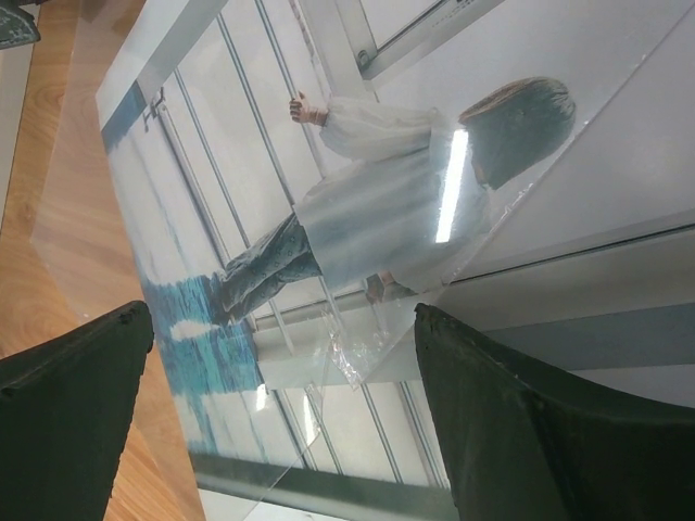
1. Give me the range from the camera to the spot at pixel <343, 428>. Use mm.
around 190 millimetres
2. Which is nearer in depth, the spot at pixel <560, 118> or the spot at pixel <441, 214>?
the spot at pixel <560, 118>
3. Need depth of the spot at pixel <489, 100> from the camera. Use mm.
around 130 millimetres
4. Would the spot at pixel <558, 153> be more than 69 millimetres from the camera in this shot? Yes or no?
yes
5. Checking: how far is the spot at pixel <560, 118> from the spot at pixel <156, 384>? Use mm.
around 289 millimetres
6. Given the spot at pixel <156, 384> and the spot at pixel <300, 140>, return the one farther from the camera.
the spot at pixel <156, 384>
